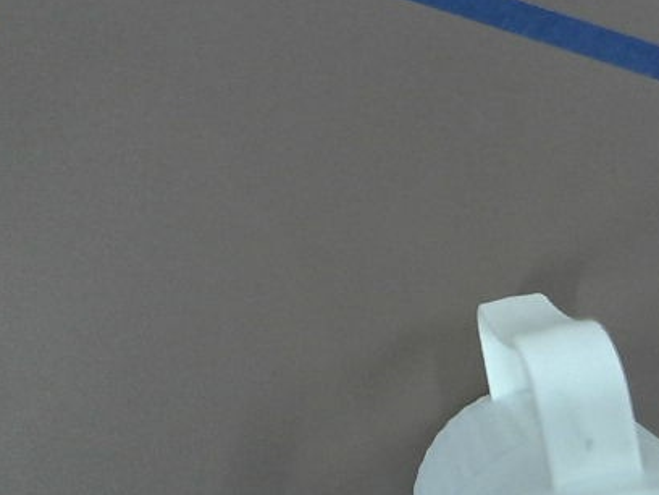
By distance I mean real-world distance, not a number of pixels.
[INFO] Euclidean distance the point at <151, 465> to the point at <512, 448>: 122 millimeters
[INFO] camera-nearest of the point at <39, 146> and the point at <512, 448>: the point at <512, 448>
[INFO] the point at <241, 215> / the point at <13, 377> distance: 85 millimeters
[INFO] real distance the point at <39, 146> to the point at <218, 374>: 87 millimeters
